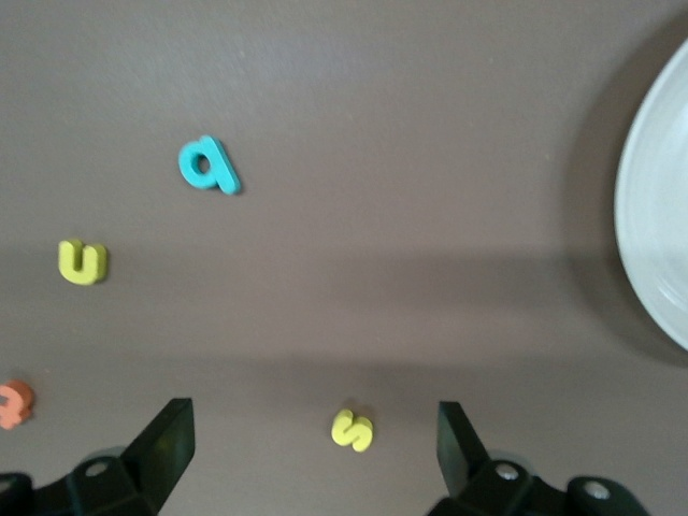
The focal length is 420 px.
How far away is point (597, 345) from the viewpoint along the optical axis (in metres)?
0.234

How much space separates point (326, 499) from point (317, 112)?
242 mm

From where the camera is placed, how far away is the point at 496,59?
20.8 cm

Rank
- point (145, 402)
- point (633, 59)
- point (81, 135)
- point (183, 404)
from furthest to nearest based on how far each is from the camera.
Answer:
1. point (145, 402)
2. point (81, 135)
3. point (633, 59)
4. point (183, 404)

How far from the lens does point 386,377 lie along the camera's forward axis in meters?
0.250

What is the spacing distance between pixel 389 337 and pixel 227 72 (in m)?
0.171

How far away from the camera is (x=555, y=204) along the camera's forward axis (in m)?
0.220

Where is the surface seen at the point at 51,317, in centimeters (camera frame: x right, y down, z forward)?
(-18.6, 3.6, 25.9)

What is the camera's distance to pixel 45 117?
232 mm

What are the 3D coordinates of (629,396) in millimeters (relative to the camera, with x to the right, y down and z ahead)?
(164, 79, 239)

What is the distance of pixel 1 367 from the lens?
269 mm

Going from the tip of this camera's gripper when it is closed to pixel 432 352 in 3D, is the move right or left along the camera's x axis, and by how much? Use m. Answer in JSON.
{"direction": "right", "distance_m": 0.061}

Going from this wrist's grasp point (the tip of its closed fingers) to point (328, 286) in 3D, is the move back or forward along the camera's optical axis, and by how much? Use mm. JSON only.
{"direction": "forward", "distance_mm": 77}

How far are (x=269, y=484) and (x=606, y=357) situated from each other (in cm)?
22.3

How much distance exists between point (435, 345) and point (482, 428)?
0.201 ft

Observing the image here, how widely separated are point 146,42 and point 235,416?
0.223m

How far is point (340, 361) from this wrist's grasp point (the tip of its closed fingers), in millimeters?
87

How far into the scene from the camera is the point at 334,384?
25.3cm

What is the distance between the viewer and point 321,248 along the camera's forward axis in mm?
236

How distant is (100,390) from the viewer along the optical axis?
26.8cm

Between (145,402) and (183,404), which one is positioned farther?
(145,402)

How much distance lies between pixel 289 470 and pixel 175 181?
19.4 centimetres

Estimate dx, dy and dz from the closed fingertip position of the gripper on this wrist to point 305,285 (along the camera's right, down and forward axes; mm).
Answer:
(-13, -45, 78)

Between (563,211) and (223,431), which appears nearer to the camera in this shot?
(563,211)

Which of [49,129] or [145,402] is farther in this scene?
[145,402]

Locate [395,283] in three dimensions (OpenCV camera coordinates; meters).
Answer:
(0.027, 0.013, 0.237)

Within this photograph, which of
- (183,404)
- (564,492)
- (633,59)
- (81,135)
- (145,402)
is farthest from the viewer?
(145,402)
